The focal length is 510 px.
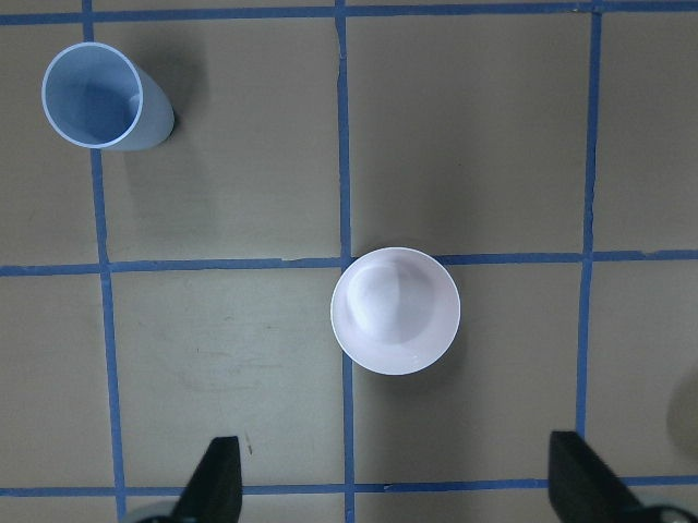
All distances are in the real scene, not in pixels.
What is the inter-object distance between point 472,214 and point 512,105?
111 mm

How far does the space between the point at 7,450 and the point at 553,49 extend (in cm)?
68.3

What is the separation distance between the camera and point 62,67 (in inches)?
15.58

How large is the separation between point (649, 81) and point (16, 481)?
75.8cm

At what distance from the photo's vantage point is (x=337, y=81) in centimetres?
48.5

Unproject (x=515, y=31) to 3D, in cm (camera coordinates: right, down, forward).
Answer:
(15.5, -22.1, 48.0)

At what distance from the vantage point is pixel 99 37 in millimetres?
482

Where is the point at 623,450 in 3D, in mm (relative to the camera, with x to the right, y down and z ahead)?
(284, 196, 528)

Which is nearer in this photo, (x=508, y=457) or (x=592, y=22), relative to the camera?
(x=592, y=22)

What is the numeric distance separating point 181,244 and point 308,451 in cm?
24.9

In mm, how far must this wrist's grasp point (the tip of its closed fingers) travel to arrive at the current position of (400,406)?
374

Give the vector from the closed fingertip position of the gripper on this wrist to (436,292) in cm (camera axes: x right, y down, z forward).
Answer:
(7.0, -2.9, 33.0)

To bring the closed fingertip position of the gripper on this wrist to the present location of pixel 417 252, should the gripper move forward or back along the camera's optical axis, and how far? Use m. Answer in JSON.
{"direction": "forward", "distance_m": 0.305}

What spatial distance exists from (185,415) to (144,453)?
0.06 meters

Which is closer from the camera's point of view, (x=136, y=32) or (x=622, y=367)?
(x=136, y=32)

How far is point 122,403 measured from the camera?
1.706ft

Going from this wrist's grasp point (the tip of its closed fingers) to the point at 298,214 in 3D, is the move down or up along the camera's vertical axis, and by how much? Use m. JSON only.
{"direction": "up", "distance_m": 0.106}

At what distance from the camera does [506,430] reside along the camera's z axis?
1.722 ft

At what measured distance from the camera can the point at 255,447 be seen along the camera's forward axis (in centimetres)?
52.6

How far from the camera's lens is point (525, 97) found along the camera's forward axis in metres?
0.49

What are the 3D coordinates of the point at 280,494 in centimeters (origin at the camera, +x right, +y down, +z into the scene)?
(-7.5, 24.3, 53.1)

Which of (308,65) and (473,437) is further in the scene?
(473,437)

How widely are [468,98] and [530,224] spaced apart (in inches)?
5.43

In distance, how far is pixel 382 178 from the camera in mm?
496

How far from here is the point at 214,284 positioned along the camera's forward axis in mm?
507
